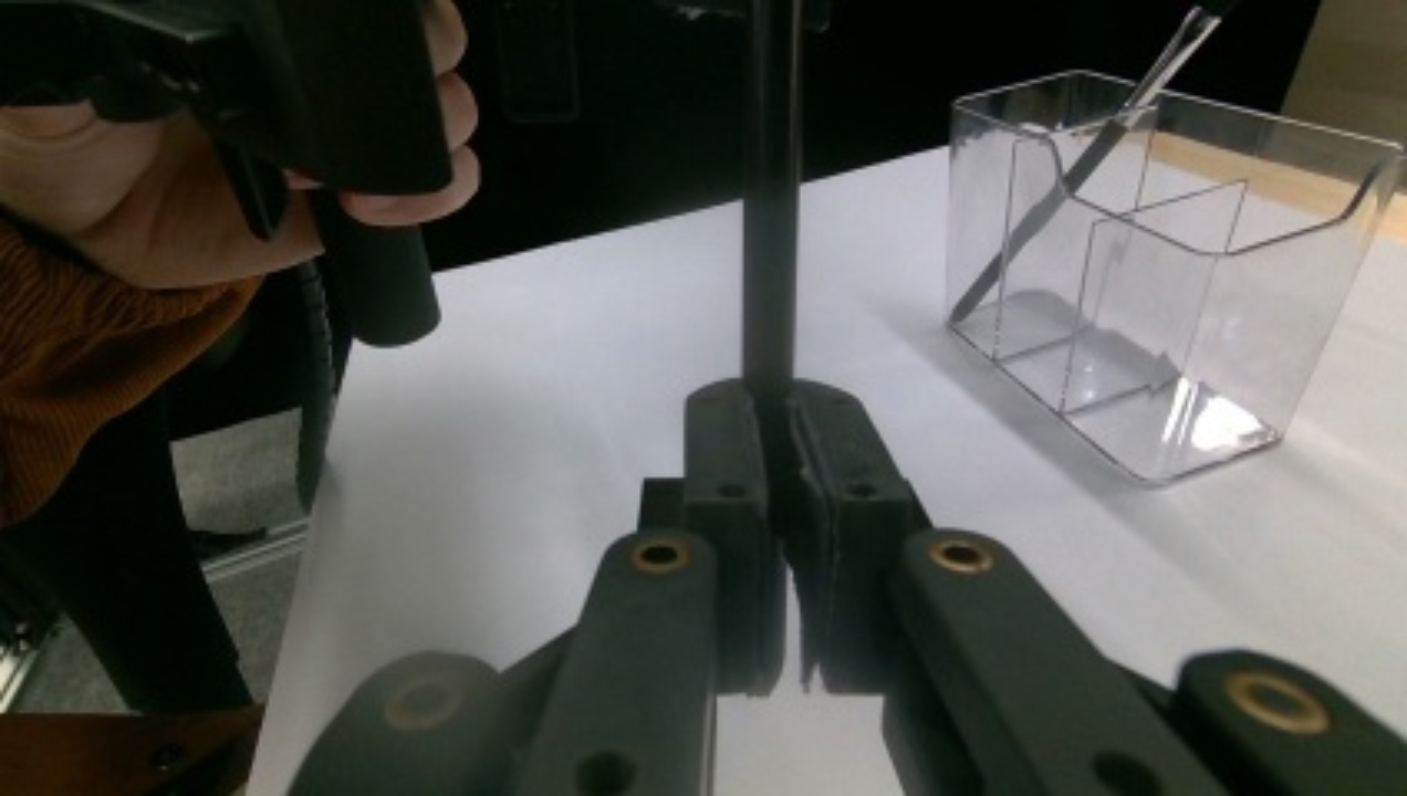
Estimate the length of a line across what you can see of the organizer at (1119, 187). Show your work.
Real size ≈ 12.5 cm
Opposite edges: (1103, 451), (1186, 99)
Size in the image = √((1186 - 1103)² + (451 - 99)²) = 362 px
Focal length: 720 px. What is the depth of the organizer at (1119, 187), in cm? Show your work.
Depth = focal length × real size / size in the image = 720 × 12.5 / 362 = 24.9 cm
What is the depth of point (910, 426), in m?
0.281
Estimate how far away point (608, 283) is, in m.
0.425
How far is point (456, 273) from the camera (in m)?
0.475
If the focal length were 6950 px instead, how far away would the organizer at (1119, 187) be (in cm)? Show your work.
Depth = focal length × real size / size in the image = 6950 × 12.5 / 362 = 240.0 cm
